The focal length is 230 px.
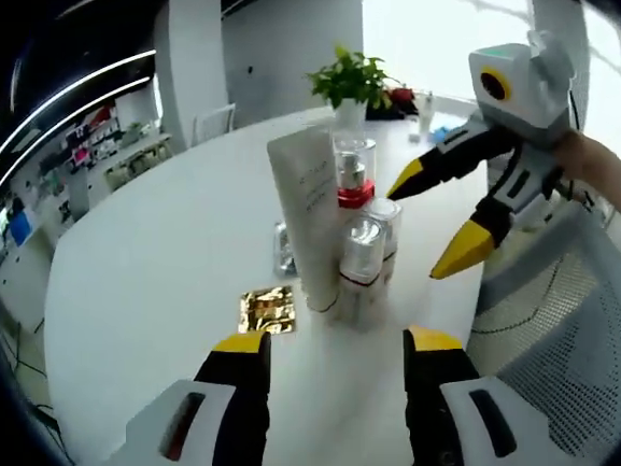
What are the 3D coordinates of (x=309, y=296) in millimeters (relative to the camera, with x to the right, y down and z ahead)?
(-1, 55, 193)

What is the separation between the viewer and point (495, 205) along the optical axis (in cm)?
11.1

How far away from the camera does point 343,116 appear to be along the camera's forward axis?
87.3cm

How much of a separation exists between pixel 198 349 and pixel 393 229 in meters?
0.23

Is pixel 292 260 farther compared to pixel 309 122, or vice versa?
pixel 309 122

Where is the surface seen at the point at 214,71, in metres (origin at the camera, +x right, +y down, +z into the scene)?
(-1.153, -1.850, 1.981)

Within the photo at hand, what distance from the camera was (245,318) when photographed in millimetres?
239

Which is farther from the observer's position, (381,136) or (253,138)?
(253,138)

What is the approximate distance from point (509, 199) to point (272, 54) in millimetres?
2969

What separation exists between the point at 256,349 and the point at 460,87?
7.742 feet

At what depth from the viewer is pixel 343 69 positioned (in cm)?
78.9

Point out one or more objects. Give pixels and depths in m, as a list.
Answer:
- gold sachet [267,308]: 0.248 m
- round white table [156,282]: 0.292 m
- potted plant [350,78]: 0.785 m
- tall white tube [307,212]: 0.137 m

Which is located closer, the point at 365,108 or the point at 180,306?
the point at 180,306

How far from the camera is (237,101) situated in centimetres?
271.7

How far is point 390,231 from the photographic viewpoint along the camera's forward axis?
0.544ft

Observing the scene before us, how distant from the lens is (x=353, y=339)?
20.8 centimetres

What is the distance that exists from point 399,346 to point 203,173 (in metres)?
0.66

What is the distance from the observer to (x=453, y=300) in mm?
221
